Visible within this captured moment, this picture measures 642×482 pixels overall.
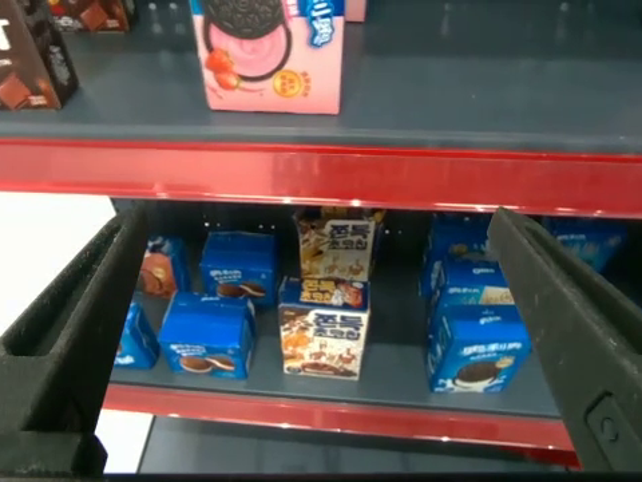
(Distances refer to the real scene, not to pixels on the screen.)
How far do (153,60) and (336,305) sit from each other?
308mm

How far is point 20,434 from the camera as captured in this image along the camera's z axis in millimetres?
61

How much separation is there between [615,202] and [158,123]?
12.13 inches

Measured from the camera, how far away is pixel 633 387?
8.0 centimetres

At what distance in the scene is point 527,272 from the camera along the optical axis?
11.7 cm

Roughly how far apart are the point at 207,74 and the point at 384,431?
1.588 feet

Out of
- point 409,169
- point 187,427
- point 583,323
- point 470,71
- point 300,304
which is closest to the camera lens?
point 583,323

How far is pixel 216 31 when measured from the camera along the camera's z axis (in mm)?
274

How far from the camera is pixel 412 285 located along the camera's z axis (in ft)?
2.322

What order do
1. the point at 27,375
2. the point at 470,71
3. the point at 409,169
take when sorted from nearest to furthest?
1. the point at 27,375
2. the point at 409,169
3. the point at 470,71

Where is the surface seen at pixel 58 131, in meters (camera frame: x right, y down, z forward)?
(-0.184, -0.077, 0.292)

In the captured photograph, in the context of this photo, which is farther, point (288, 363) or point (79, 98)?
point (288, 363)

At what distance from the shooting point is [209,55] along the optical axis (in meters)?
0.285

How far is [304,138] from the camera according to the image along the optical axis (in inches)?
11.47

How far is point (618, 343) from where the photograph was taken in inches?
3.47

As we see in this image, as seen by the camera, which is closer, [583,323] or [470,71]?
[583,323]

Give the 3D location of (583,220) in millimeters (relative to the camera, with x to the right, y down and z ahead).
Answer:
(367, -29, 642)

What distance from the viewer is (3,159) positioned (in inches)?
11.61

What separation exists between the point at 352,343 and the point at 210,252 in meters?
0.249

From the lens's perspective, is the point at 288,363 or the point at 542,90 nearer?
the point at 542,90

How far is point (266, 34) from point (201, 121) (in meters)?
0.073

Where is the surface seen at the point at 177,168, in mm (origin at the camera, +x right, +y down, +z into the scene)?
(-99, -50, 294)

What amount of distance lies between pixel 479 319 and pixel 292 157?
0.338 metres
